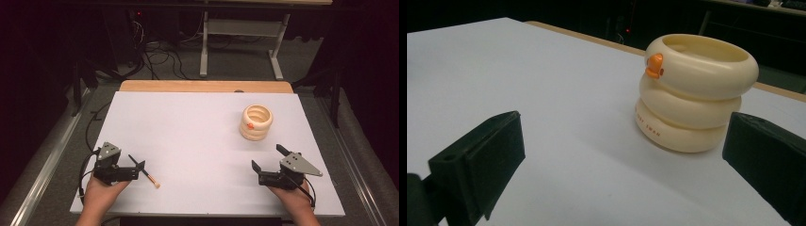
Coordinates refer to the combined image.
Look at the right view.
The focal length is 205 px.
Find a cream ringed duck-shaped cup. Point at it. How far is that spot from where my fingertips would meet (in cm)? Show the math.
Where the fingertips would meet: at (622, 124), depth ≈ 11.2 cm
Cream ringed duck-shaped cup: at (693, 94), depth ≈ 17.1 cm
Forward = object depth - fingertip depth = 17.1 - 11.2 = 5.9 cm
Right of the fingertips ≈ 6.4 cm
Down from the fingertips ≈ -2.2 cm
Straight-line distance = √(forward² + right² + down²) = √(5.9² + 6.4² + (-2.2)²) = 9.0 cm
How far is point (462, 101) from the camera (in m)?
0.258
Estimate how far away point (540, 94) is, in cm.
28.6
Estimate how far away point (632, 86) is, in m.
0.330
